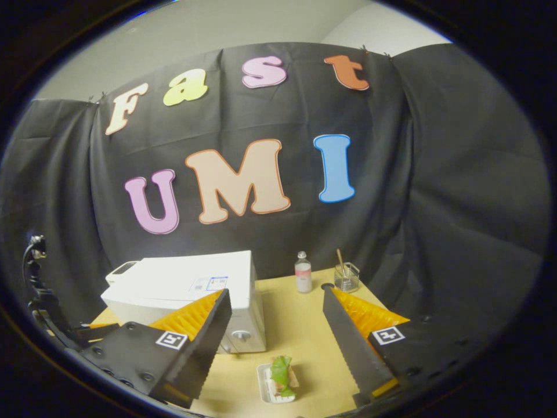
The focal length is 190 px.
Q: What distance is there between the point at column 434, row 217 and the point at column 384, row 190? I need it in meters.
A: The Euclidean distance from the point at column 434, row 217 to the point at column 384, row 190 measures 0.287 m.
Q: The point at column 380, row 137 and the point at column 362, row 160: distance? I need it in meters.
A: As the crow flies, the point at column 380, row 137 to the point at column 362, row 160 is 0.163 m.
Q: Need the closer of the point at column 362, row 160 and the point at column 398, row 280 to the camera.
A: Depth-wise, of the point at column 362, row 160 and the point at column 398, row 280, the nearer is the point at column 362, row 160.
